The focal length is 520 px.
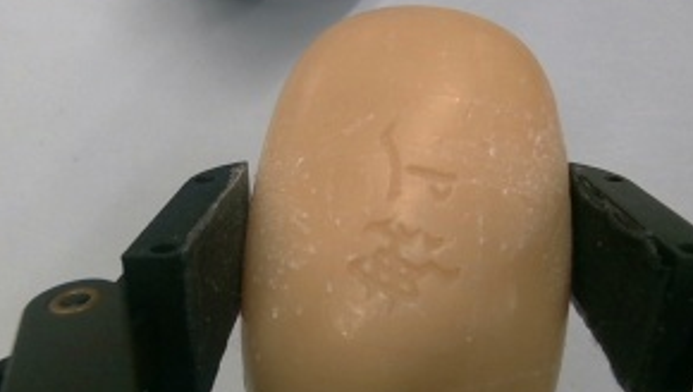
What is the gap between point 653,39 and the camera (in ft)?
0.668

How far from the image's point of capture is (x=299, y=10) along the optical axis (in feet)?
0.720

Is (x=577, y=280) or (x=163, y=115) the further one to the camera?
(x=163, y=115)

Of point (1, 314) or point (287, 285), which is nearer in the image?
point (287, 285)

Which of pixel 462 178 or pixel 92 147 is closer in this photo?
pixel 462 178

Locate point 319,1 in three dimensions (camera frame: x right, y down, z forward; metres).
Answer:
(-0.011, -0.082, 0.220)

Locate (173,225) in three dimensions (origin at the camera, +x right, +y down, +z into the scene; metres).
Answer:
(-0.026, 0.005, 0.080)

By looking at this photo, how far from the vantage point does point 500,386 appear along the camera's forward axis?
0.260 ft

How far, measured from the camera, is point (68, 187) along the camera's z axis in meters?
0.204

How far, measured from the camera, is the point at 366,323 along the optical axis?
7.7 centimetres

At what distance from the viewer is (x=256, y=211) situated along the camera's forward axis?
9.5cm

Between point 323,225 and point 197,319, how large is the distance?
0.079 feet

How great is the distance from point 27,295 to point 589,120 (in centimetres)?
22.2

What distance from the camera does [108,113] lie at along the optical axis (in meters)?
0.212

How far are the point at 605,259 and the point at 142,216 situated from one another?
16.6cm

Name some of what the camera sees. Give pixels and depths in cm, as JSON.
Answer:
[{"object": "peach-coloured oval soap bar", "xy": [407, 249], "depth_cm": 7.9}]

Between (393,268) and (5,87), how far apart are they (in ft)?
0.687

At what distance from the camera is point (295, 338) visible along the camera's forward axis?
0.267ft
